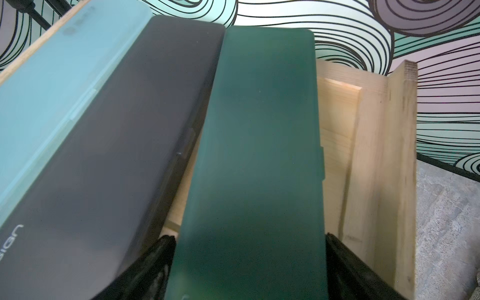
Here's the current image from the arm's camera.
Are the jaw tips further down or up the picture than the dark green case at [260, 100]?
The jaw tips are further down in the picture.
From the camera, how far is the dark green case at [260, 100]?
About 0.120 metres from the camera.
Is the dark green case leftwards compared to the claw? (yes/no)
no
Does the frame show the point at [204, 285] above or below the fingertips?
In the frame, the point at [204, 285] is below the fingertips.
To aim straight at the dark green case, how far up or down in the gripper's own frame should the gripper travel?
Looks like 0.063 metres up.
